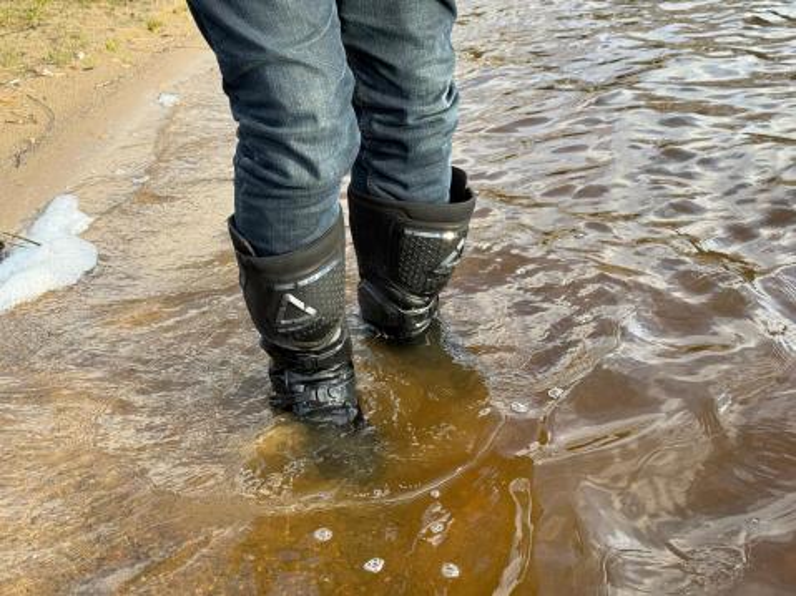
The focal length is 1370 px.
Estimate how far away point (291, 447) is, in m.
1.827
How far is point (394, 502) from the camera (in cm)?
171.8
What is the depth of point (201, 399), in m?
1.960
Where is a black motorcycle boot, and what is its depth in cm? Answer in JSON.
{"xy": [303, 324], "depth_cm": 175.1}
